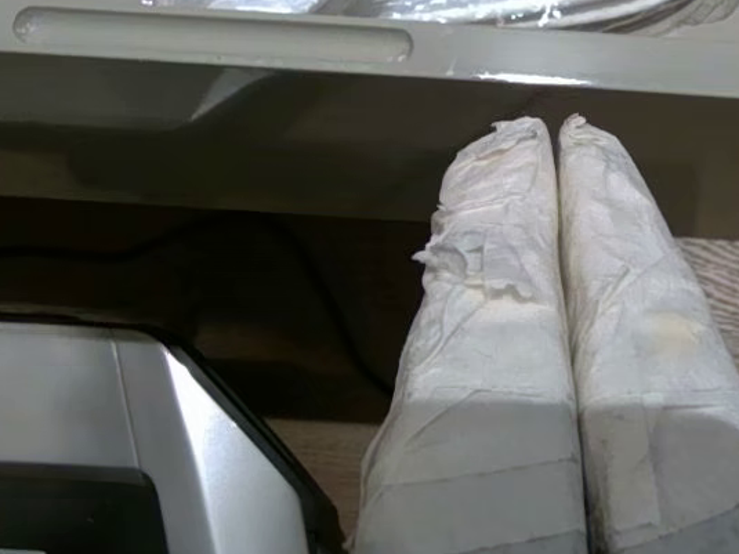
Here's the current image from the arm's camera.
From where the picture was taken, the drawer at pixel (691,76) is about 0.257 m away.
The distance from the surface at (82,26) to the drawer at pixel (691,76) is 0.189 m.
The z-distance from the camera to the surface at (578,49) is 0.260 m.
